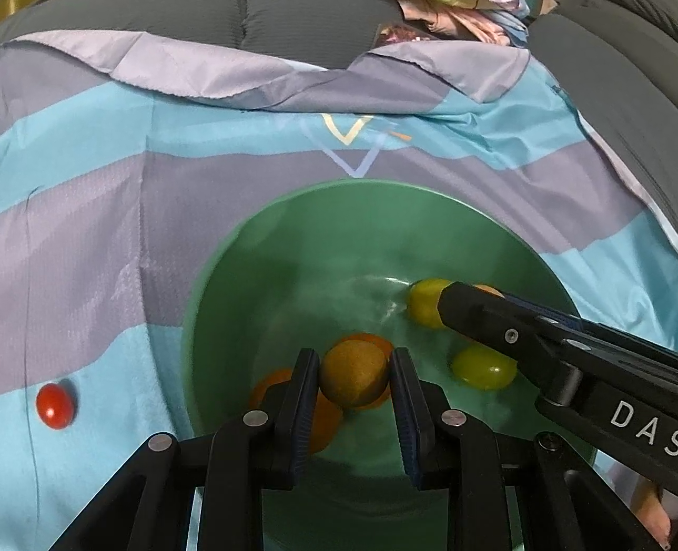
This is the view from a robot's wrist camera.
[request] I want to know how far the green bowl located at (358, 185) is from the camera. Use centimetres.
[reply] ~18 centimetres
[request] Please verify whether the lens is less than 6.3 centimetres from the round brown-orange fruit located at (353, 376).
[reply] No
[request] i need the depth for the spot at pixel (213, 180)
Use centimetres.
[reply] ~25 centimetres
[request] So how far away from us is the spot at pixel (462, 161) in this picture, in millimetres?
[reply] ~376 millimetres
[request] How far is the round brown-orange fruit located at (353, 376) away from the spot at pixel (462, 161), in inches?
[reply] ~14 inches
